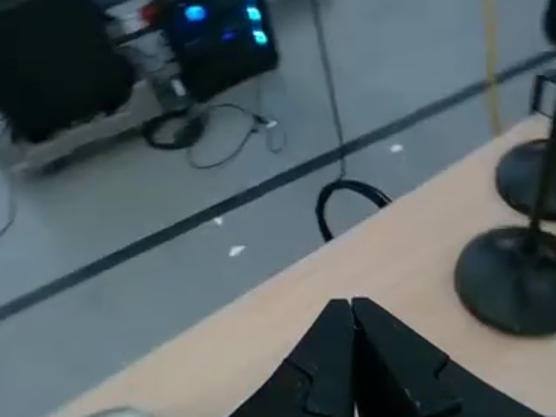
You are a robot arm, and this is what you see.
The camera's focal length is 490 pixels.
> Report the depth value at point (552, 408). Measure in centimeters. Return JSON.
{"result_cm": 20.5}
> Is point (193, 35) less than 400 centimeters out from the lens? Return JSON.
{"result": true}
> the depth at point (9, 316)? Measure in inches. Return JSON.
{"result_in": 66.8}
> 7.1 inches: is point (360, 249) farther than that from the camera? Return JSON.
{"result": true}
